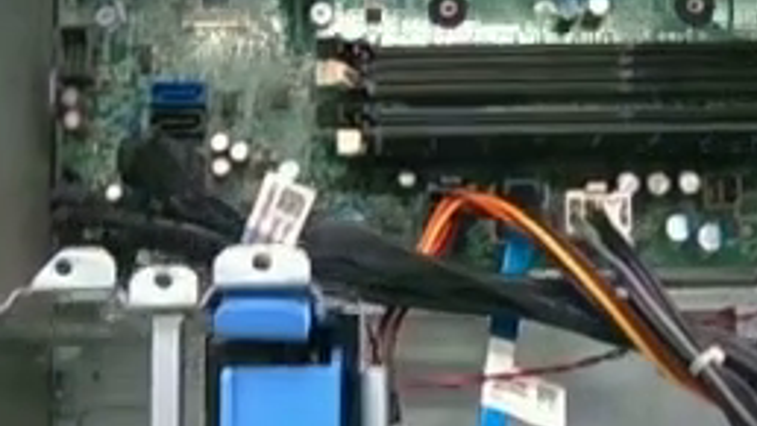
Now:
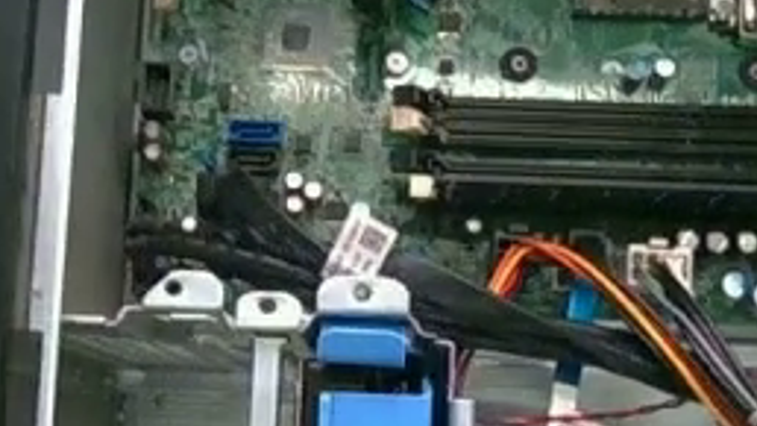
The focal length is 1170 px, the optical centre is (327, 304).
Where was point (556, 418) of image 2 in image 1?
[491, 376]
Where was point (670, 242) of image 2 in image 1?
[609, 186]
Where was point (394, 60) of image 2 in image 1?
[318, 11]
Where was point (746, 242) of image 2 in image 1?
[688, 182]
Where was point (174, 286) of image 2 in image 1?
[64, 266]
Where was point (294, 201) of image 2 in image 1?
[220, 164]
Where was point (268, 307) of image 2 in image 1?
[164, 282]
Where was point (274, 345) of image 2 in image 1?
[172, 322]
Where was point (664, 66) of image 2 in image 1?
[598, 3]
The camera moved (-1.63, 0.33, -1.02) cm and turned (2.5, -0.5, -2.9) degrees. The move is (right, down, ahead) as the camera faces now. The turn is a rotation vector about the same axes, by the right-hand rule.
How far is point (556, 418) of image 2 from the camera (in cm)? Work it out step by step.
In image 1: (491, 376)
Lens distortion: small
Corrected for the turn = (491, 376) rotated by (-2.5, 0.5, 2.9) degrees = (497, 436)
Shift in x = 497 − 556 = -59 px
Pixels from centre = 497 − 327 = 170 px
Depth = (focal length × move right − pixels from centre × move ahead) ÷ shift = (1170 × (-1.63) − 170 × (-1.02)) ÷ (-59) = (-1907.1 − (-173.4)) ÷ (-59) = -1733.7 ÷ (-59) = 29.4 cm
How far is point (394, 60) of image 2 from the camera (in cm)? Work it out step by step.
In image 1: (318, 11)
Lens distortion: small
Corrected for the turn = (318, 11) rotated by (-2.5, 0.5, 2.9) degrees = (342, 65)
Shift in x = 342 − 394 = -52 px
Pixels from centre = 342 − 327 = 15 px
Depth = (focal length × move right − pixels from centre × move ahead) ÷ shift = (1170 × (-1.63) − 15 × (-1.02)) ÷ (-52) = (-1907.1 − (-15.3)) ÷ (-52) = -1891.8 ÷ (-52) = 36.4 cm
